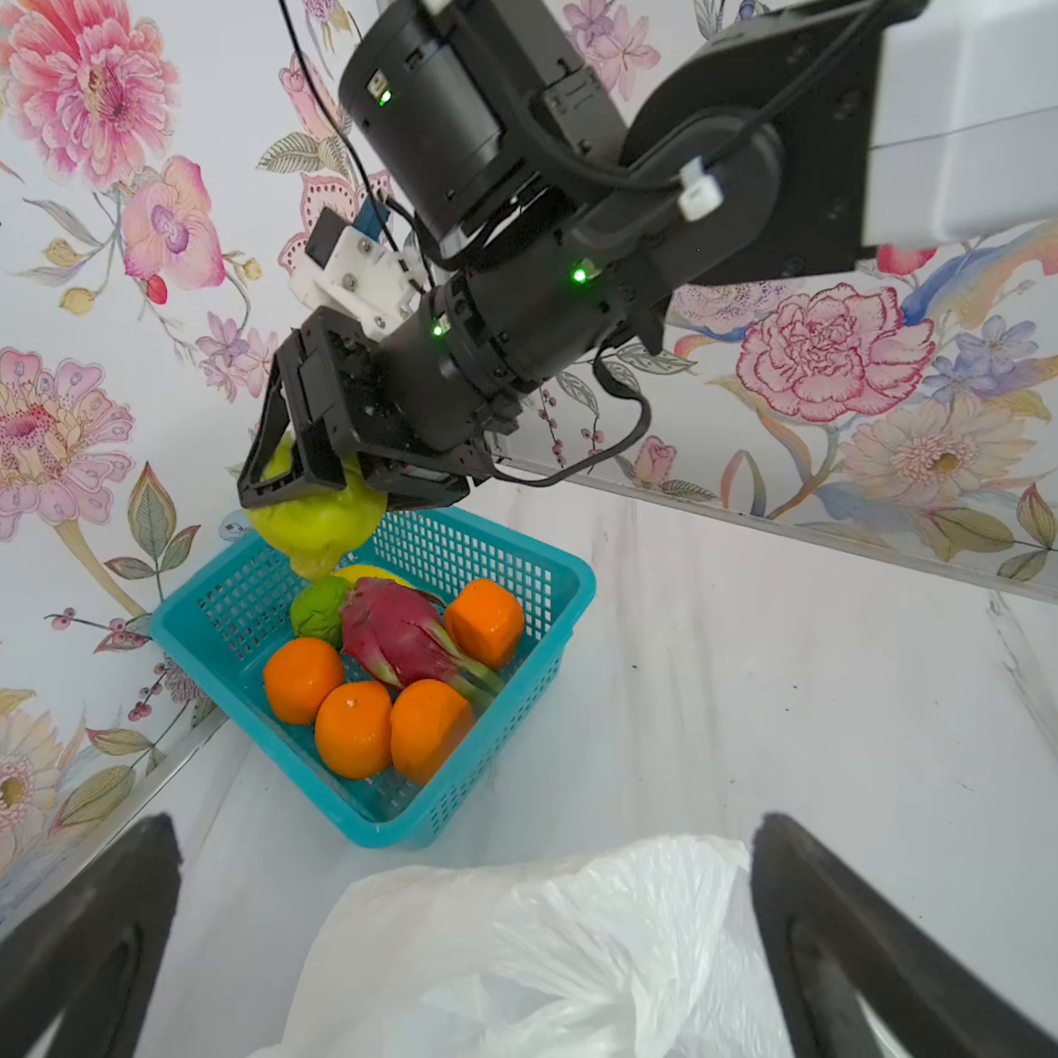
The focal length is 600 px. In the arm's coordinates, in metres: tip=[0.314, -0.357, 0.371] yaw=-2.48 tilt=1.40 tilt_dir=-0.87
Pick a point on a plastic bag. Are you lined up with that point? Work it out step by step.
Plastic bag: pixel (606, 953)
Where the gripper would land if it went straight down: below the image
Error right in the image ≈ 0.020 m
Error up in the image ≈ 0.024 m
Image right, in the arm's axes = (cos(yaw), sin(yaw)) = (cos(-2.48), sin(-2.48)) = (-0.789, -0.614)
Image up, in the arm's axes = (-sin(yaw), cos(yaw)) = (0.614, -0.789)
Move = error right * image right + error up * image up = 0.020 * (-0.789, -0.614) + 0.024 * (0.614, -0.789) = (-0.001, -0.031) m
Target = tip + move = (0.314, -0.357) + (-0.001, -0.031) = (0.313, -0.388) m
Length of the move = sqrt((-0.001)^2 + (-0.031)^2) = 0.031 m
Lined up (within 0.02 m)? 0.031 >= 0.02, so no
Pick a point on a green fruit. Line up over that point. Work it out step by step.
Green fruit: pixel (317, 526)
Where the gripper would land if it went straight down: below the image
Error right in the image ≈ -0.086 m
Error up in the image ≈ 0.189 m
Image right, in the arm's axes = (cos(yaw), sin(yaw)) = (cos(-2.48), sin(-2.48)) = (-0.789, -0.614)
Image up, in the arm's axes = (-sin(yaw), cos(yaw)) = (0.614, -0.789)
Move = error right * image right + error up * image up = -0.086 * (-0.789, -0.614) + 0.189 * (0.614, -0.789) = (0.184, -0.096) m
Target = tip + move = (0.314, -0.357) + (0.184, -0.096) = (0.498, -0.453) m
Length of the move = sqrt(0.184^2 + (-0.096)^2) = 0.208 m
Lined up before the move (within 0.02 m)? 0.208 >= 0.02, so no
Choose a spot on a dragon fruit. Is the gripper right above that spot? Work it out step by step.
Dragon fruit: pixel (399, 641)
Where the gripper would land if it went straight down: below the image
Error right in the image ≈ -0.113 m
Error up in the image ≈ 0.304 m
Image right, in the arm's axes = (cos(yaw), sin(yaw)) = (cos(-2.48), sin(-2.48)) = (-0.789, -0.614)
Image up, in the arm's axes = (-sin(yaw), cos(yaw)) = (0.614, -0.789)
Move = error right * image right + error up * image up = -0.113 * (-0.789, -0.614) + 0.304 * (0.614, -0.789) = (0.276, -0.170) m
Target = tip + move = (0.314, -0.357) + (0.276, -0.170) = (0.590, -0.527) m
Length of the move = sqrt(0.276^2 + (-0.170)^2) = 0.324 m
Lined up (within 0.02 m)? 0.324 >= 0.02, so no
